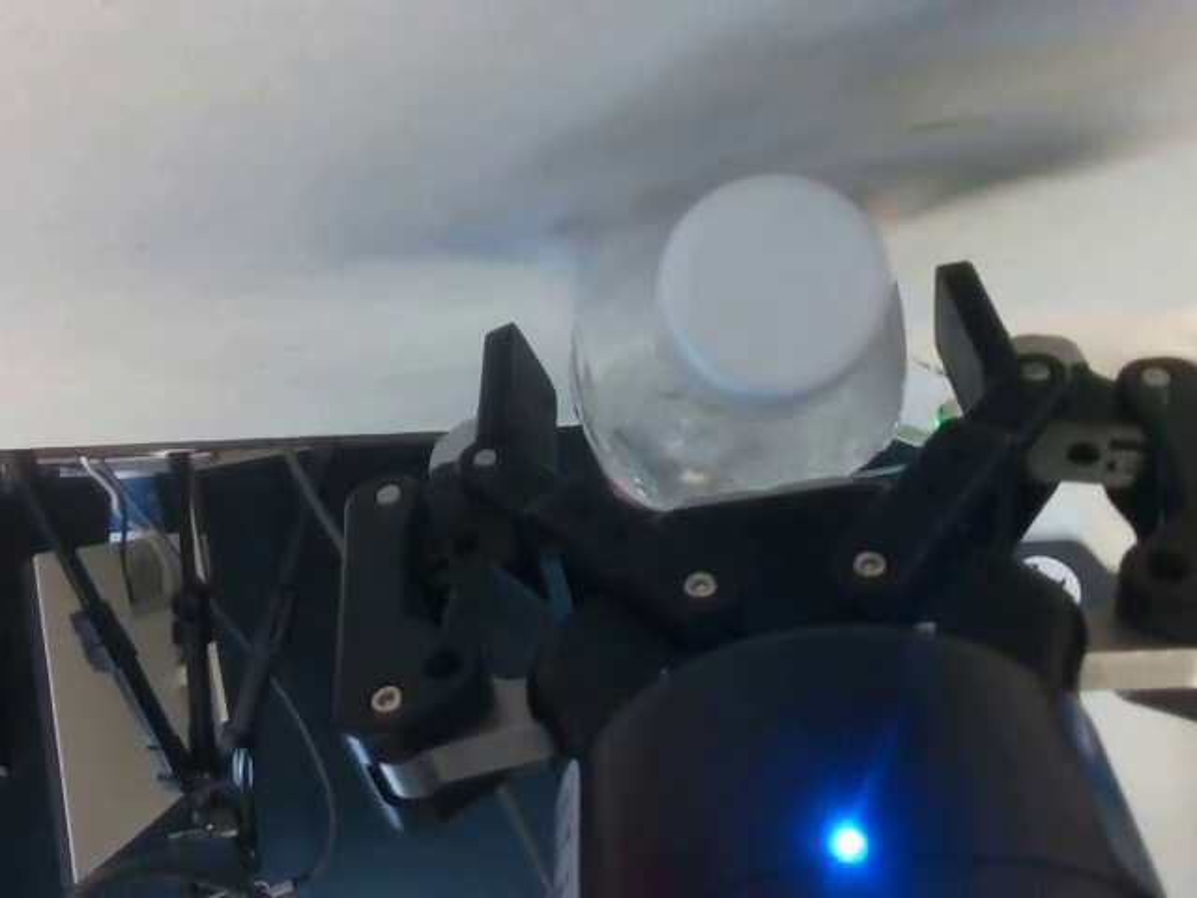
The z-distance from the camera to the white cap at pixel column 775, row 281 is 6.7 inches.
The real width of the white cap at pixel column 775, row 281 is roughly 1.3 inches.
